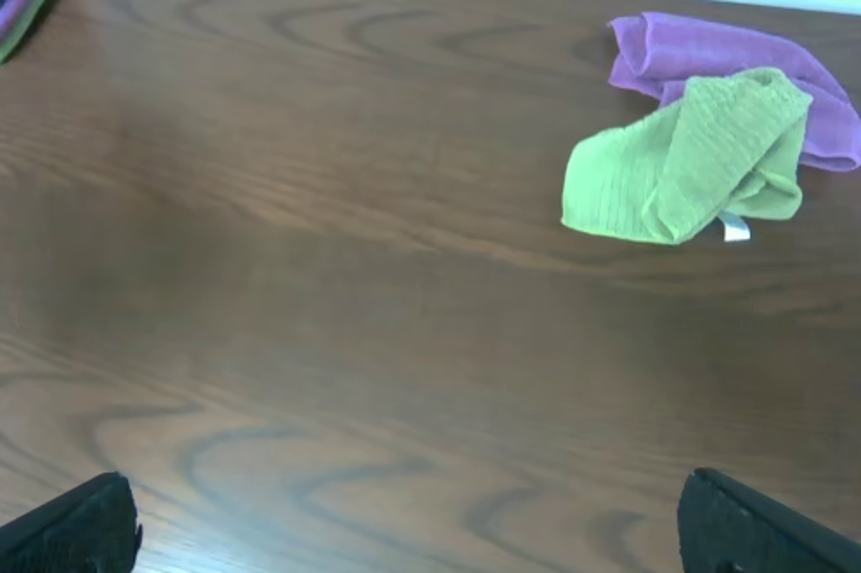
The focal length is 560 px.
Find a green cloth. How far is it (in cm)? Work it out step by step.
Pixel: (699, 163)
Edge pixels: (566, 178), (802, 143)
Size in pixels = √((802 − 566)² + (178 − 143)²) = 239 px
Real size ≈ 19.6 cm
Distance from the camera = focal length × real size ÷ size in pixels = 560 × 19.6 ÷ 239 = 45.9 cm
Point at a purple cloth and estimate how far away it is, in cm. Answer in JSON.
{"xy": [674, 49], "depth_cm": 50.1}
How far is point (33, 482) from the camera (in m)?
0.459
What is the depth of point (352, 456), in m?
0.444
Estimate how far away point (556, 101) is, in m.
0.552
